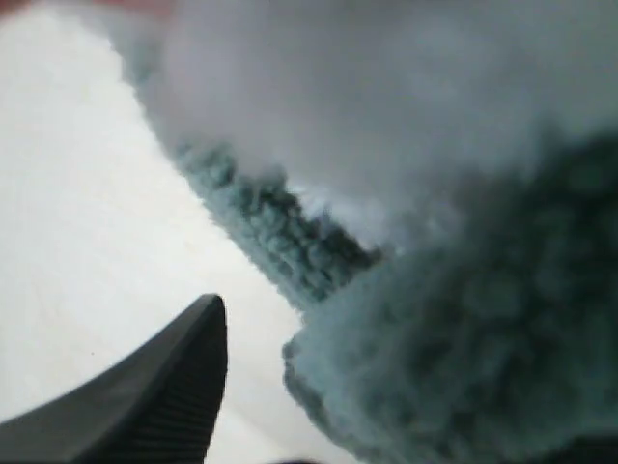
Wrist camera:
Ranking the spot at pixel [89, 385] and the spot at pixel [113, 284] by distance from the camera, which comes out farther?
The spot at pixel [113, 284], I'd say.
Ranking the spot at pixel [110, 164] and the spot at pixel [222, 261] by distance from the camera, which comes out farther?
The spot at pixel [110, 164], I'd say.
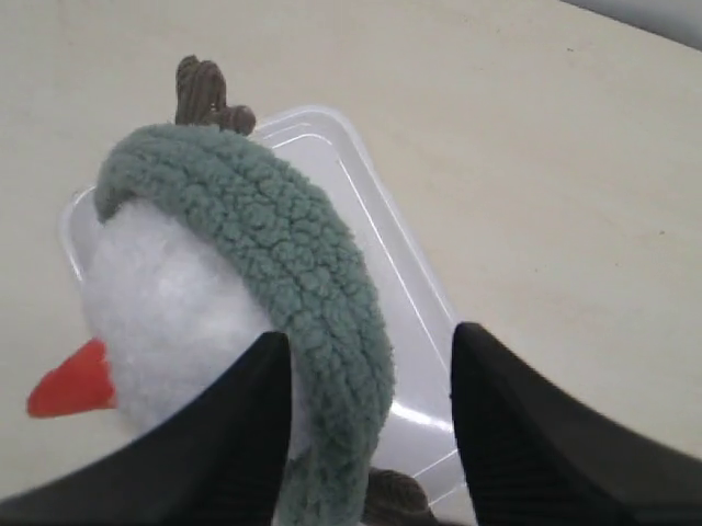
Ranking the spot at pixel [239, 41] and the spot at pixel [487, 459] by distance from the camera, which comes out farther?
The spot at pixel [239, 41], I'd say.
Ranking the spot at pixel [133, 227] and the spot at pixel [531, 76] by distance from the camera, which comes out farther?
The spot at pixel [531, 76], I'd say.
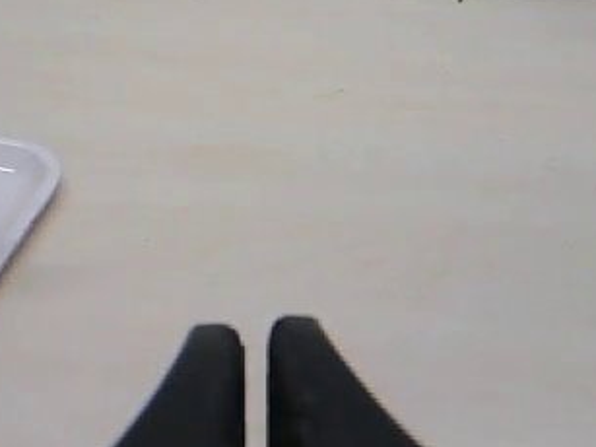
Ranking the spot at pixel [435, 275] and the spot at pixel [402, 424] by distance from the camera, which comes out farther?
The spot at pixel [435, 275], I'd say.
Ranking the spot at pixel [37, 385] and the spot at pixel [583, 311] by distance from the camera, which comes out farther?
The spot at pixel [583, 311], I'd say.
